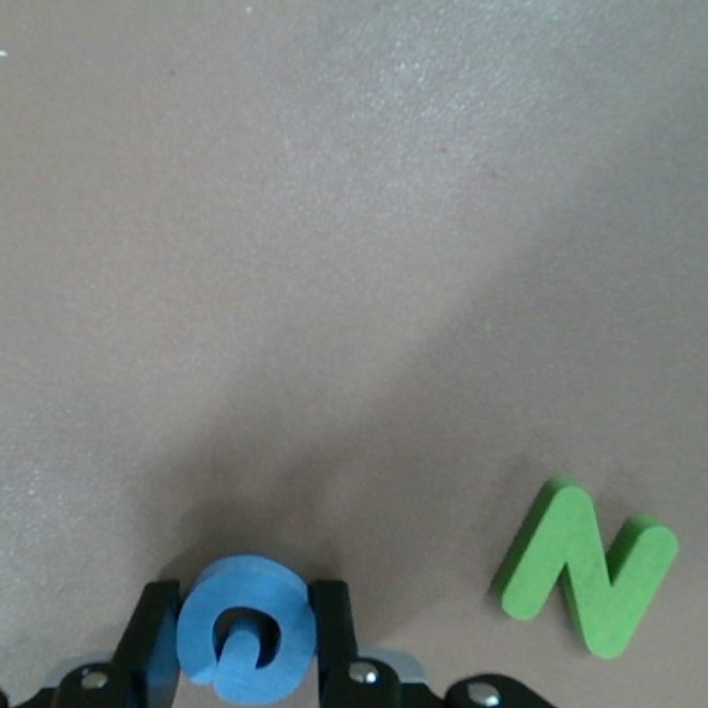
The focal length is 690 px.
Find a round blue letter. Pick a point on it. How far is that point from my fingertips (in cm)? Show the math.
Where the fingertips would meet: pixel (244, 617), depth ≈ 16.4 cm
Round blue letter: pixel (240, 630), depth ≈ 15.2 cm
Forward = object depth - fingertip depth = 15.2 - 16.4 = -1.2 cm
Right of the fingertips ≈ 0.0 cm
Down from the fingertips ≈ -0.1 cm
Total distance = √(forward² + right² + down²) = √((-1.2)² + 0.0² + (-0.1)²) = 1.2 cm
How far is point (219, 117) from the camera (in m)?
0.150
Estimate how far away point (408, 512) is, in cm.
15.7
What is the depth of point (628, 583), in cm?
15.1
